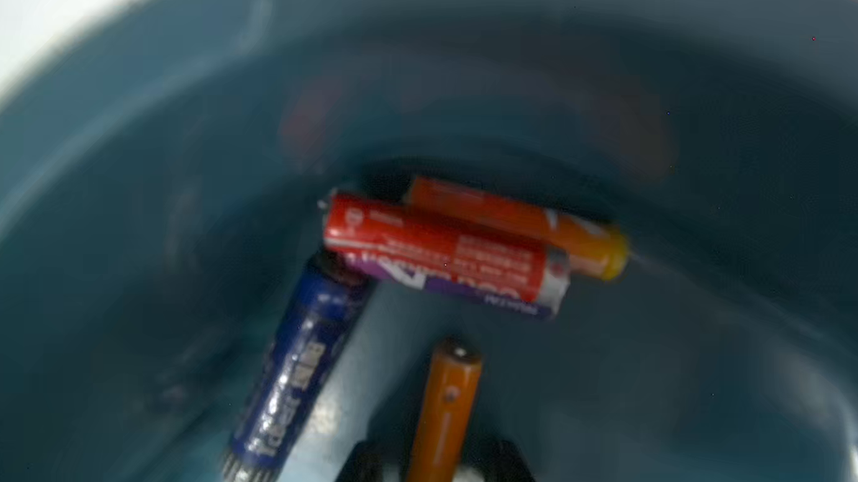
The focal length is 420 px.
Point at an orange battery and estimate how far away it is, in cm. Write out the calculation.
Position in the image: (456, 364)
Endpoints: (413, 442), (460, 453)
Apparent size = sqrt((460 - 413)^2 + (453 - 442)^2) = 48 px
Actual size: about 1.0 cm
Distance = focal length * actual size / apparent size = 420 * 1.0 / 48 = 8.8 cm
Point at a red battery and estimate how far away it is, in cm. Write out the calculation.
Position in the image: (440, 253)
Endpoints: (324, 225), (567, 286)
Apparent size = sqrt((567 - 324)^2 + (286 - 225)^2) = 251 px
Actual size: about 4.4 cm
Distance = focal length * actual size / apparent size = 420 * 4.4 / 251 = 7.4 cm
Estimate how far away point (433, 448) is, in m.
0.089
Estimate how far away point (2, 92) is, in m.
0.085
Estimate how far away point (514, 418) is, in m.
0.095
